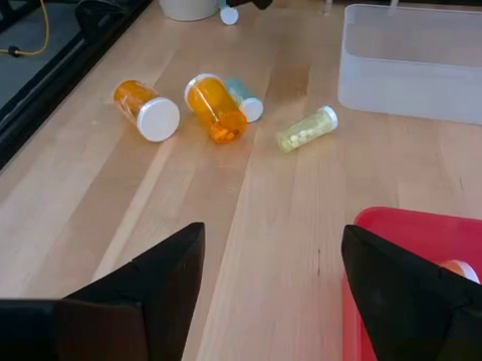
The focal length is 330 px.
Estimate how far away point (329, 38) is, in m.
0.48
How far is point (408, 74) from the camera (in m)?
0.32
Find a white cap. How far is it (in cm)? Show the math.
Location: (159, 114)
Endpoints: (158, 97), (158, 140)
Size in pixels = 140 − 97 = 43 px
True size ≈ 4.4 cm
Depth = focal length × true size / size in pixels = 330 × 4.4 / 43 = 33.8 cm
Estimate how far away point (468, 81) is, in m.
0.31
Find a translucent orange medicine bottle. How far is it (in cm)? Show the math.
Location: (213, 105)
Endpoints: (195, 79), (235, 139)
Size in pixels = √((235 − 195)² + (139 − 79)²) = 72 px
True size ≈ 7.7 cm
Depth = focal length × true size / size in pixels = 330 × 7.7 / 72 = 35.3 cm
